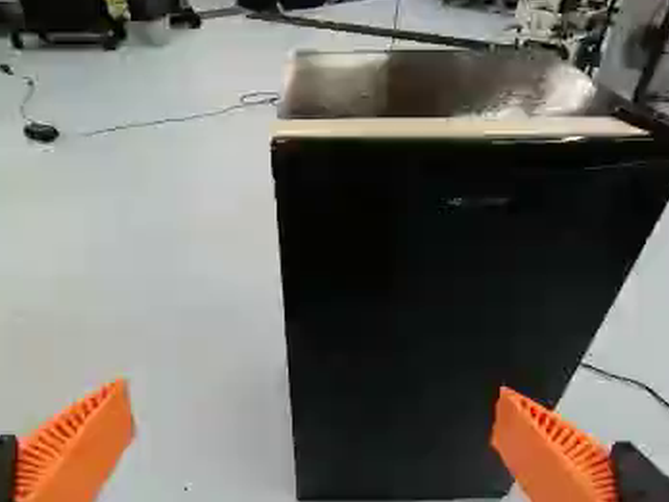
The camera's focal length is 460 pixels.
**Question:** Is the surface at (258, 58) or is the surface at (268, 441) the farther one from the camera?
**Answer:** The surface at (258, 58).

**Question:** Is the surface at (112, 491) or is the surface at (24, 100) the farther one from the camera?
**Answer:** The surface at (24, 100).

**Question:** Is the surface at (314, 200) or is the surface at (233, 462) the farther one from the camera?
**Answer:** The surface at (233, 462).

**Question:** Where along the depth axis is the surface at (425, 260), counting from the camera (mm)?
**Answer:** Approx. 589 millimeters.

